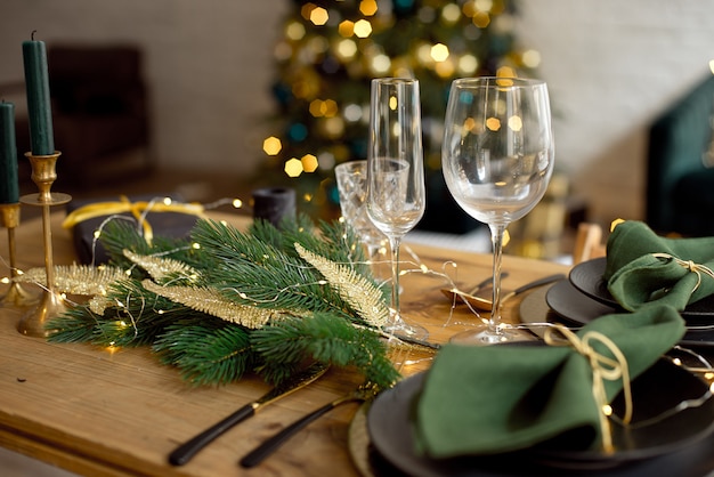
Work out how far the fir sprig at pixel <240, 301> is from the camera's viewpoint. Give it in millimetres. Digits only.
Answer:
1051
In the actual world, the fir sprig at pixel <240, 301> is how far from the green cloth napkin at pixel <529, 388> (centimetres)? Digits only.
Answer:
28.5
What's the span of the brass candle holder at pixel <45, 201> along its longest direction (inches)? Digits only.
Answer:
6.1
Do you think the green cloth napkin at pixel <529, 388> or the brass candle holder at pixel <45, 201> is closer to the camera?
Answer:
green cloth napkin
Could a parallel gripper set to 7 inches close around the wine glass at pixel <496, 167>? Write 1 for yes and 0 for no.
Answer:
1
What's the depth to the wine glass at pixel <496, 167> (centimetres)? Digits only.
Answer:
101.3
